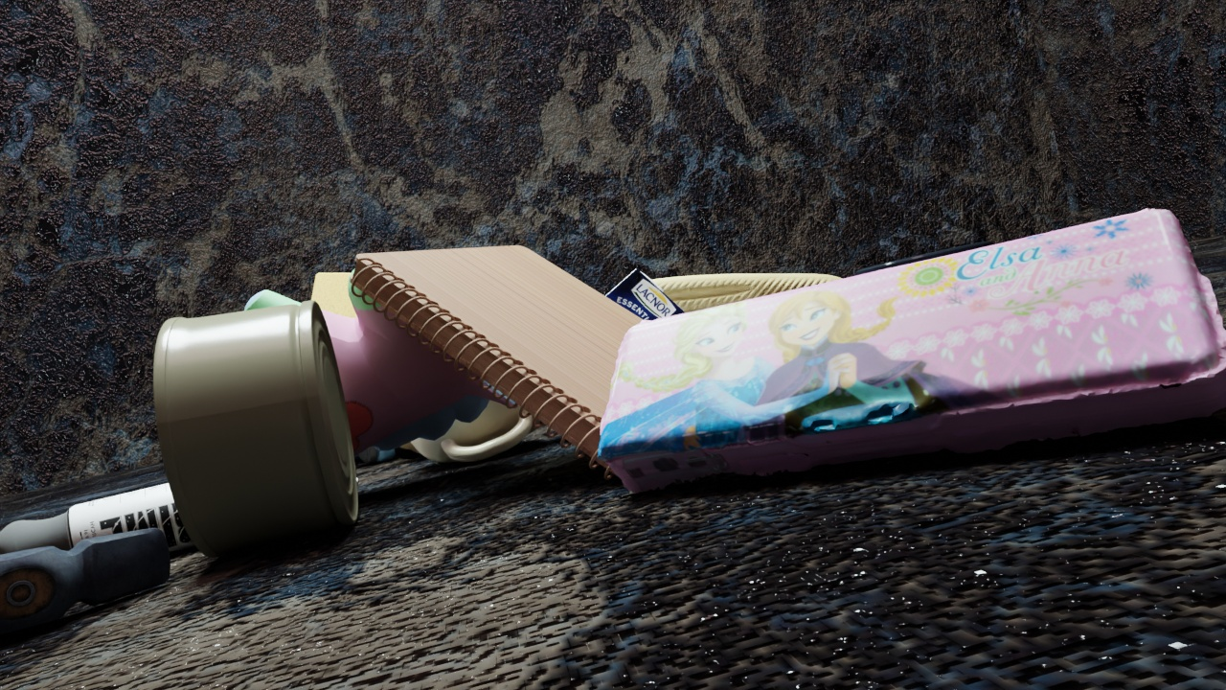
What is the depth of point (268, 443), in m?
0.44
